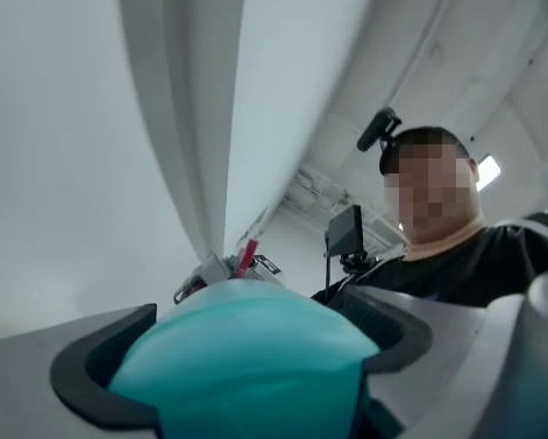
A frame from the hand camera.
Camera-to-point at (297, 275) range?
a. 4.46m
b. 2.62m
b. 2.62m
What's the camera's distance to the point at (165, 292)?
a. 0.59m
b. 0.29m
c. 2.44m
d. 1.20m
d. 1.20m
Report the depth value at the point at (274, 217).
a. 2.95m
b. 1.52m
a. 2.95m
Work out how far the point at (367, 218) is from the camera's viewpoint.
a. 0.83m
b. 2.53m
c. 1.74m
d. 1.20m
b. 2.53m
What's the range from the camera to the point at (235, 345)?
a. 0.06m
b. 0.12m
c. 0.24m
d. 0.03m
a. 0.06m
